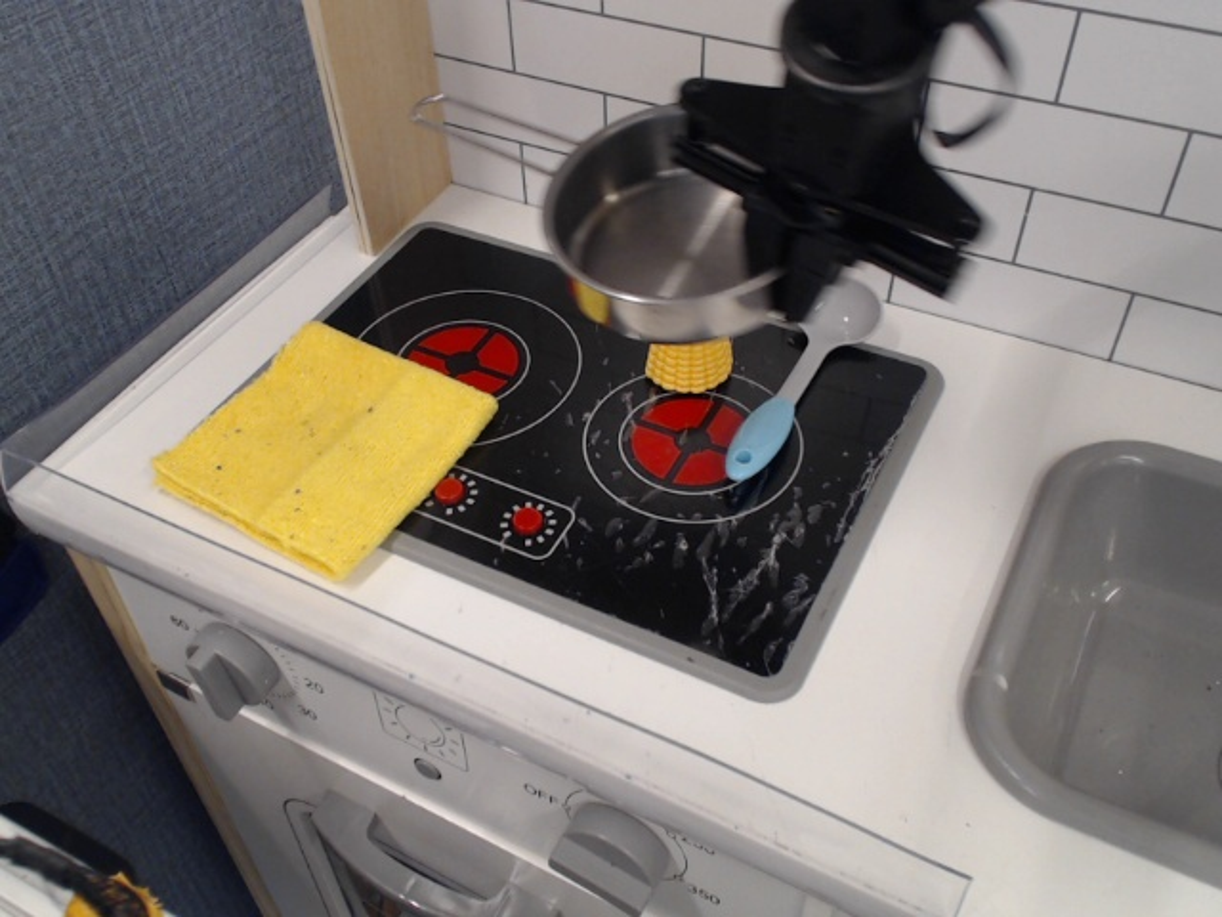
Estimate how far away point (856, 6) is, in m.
0.285
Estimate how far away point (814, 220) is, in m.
0.365
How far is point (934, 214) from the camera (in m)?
0.335
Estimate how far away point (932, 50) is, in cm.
33.1
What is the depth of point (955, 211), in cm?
33.6
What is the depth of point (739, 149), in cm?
37.0
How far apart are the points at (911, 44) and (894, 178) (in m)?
0.047
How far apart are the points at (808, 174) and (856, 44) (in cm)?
5.3
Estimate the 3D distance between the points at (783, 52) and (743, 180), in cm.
6.7
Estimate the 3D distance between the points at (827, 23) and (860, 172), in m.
0.050
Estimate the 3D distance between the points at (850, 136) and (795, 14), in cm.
3.6
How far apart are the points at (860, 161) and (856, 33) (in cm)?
4.5
